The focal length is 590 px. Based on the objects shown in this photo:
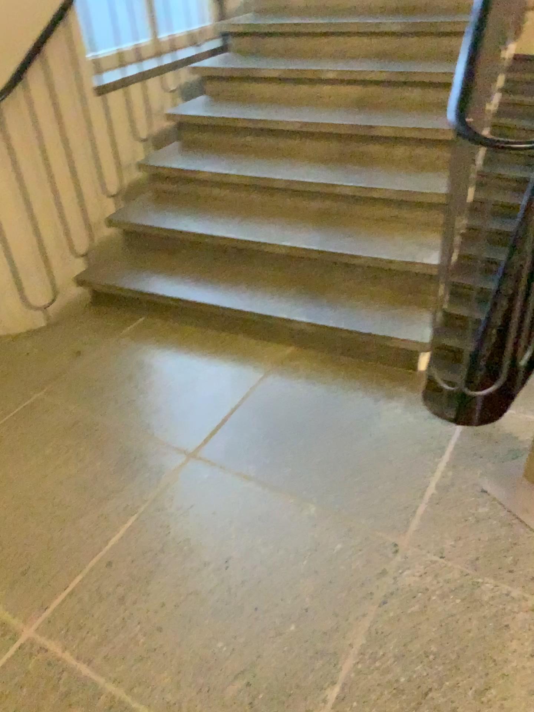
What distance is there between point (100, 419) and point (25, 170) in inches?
51.8

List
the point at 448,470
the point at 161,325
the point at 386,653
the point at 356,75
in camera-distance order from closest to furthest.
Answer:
1. the point at 386,653
2. the point at 448,470
3. the point at 161,325
4. the point at 356,75

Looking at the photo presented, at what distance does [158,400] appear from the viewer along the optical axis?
2.16 metres

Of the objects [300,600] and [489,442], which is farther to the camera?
[489,442]

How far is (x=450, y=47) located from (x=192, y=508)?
244cm

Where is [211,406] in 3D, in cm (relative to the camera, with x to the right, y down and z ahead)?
(-20, 21, 211)

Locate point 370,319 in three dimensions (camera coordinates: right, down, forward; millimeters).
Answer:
(401, -110, 2258)

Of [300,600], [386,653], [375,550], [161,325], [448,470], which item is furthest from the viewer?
[161,325]

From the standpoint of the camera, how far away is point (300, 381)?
2.20 meters

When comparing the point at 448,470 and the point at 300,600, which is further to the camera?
the point at 448,470

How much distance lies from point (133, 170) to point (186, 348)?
137 centimetres

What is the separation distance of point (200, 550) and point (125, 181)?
228 cm

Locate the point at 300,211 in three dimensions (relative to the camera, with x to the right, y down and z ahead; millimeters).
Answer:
(158, -627, 2684)

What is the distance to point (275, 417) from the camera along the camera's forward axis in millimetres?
2043

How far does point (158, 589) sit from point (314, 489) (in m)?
0.53

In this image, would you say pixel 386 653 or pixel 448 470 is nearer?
pixel 386 653

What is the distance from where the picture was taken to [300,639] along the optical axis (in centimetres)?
139

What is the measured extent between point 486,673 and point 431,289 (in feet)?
4.57

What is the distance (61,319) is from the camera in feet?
8.86

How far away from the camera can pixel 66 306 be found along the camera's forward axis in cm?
281

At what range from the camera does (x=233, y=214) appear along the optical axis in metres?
2.77

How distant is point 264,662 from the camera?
1359mm

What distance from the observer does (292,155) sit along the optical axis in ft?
9.41
